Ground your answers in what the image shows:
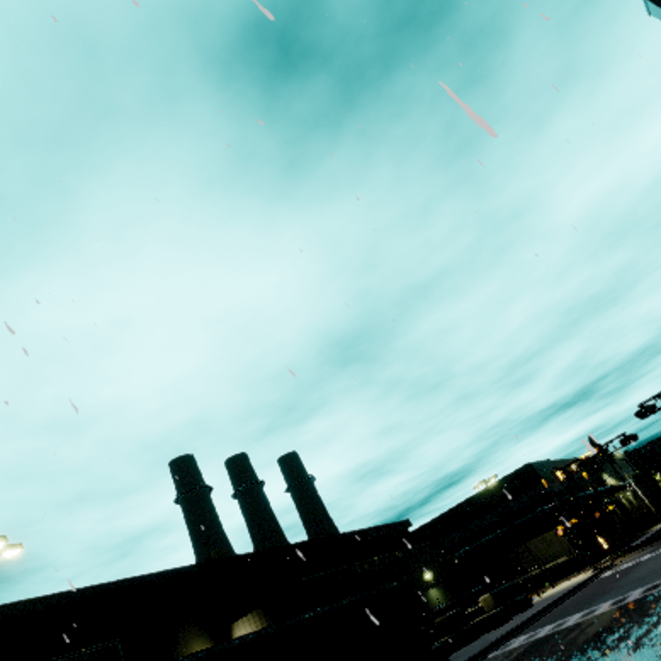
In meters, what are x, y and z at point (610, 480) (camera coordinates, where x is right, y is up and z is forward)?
(37.72, -21.20, 81.33)

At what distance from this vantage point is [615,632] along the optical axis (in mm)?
17396

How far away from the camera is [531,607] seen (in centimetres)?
3856

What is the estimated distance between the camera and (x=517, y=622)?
32.0 meters

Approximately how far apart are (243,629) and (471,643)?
1345 cm

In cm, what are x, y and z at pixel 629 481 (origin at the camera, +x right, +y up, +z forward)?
(4006, -2132, 8123)

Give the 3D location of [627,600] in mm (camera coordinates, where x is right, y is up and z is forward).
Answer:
(11471, -10859, 23123)

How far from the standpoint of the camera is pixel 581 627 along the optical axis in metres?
21.4

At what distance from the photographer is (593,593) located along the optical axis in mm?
31792

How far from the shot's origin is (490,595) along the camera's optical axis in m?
37.9

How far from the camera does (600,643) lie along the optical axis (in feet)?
55.4

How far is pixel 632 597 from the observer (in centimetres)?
2343

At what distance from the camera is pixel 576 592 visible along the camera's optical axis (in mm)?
37196
